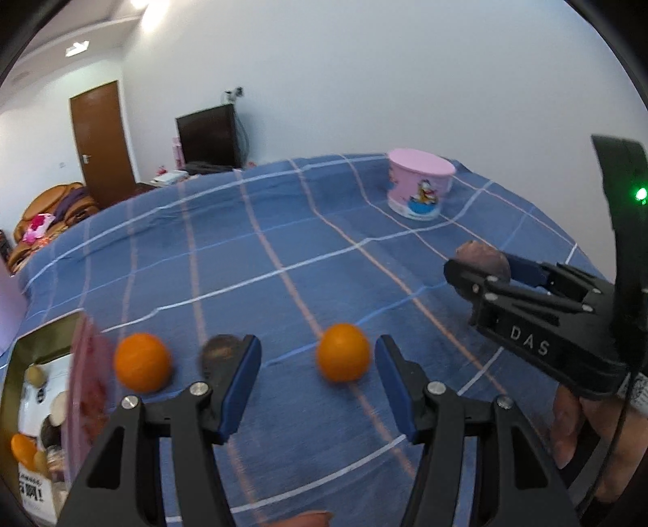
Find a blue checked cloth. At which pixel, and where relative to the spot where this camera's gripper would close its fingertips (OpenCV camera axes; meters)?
[251, 260], offset (-0.070, -0.053, 0.130)

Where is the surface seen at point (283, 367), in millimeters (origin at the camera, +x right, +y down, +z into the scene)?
(-24, 63, 165)

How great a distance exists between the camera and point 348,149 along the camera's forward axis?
106.3 cm

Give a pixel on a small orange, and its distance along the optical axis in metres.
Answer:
(343, 352), 0.144 metres

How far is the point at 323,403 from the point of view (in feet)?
0.472

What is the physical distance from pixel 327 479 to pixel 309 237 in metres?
0.248

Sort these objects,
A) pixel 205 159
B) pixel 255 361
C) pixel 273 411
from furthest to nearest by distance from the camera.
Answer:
pixel 205 159, pixel 273 411, pixel 255 361

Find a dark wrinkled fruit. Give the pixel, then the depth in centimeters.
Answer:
(221,353), 14.8 centimeters

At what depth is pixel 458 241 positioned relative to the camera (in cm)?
28.6

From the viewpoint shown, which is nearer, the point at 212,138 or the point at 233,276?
the point at 233,276

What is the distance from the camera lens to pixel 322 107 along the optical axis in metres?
1.001

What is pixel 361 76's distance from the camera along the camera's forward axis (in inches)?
31.29

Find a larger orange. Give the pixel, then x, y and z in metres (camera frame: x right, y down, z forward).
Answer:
(142, 367), at (-0.118, 0.061, 0.128)

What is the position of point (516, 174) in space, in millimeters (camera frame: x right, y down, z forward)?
(750, -388, 645)

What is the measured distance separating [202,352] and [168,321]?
0.071m

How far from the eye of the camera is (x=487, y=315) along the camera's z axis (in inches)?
3.67

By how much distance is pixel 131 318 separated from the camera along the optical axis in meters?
0.196

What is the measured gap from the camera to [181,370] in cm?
15.8

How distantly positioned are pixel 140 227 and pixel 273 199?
197 mm

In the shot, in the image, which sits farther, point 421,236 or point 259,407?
point 421,236

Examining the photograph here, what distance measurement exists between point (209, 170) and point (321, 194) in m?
1.566

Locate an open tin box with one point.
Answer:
(45, 337)
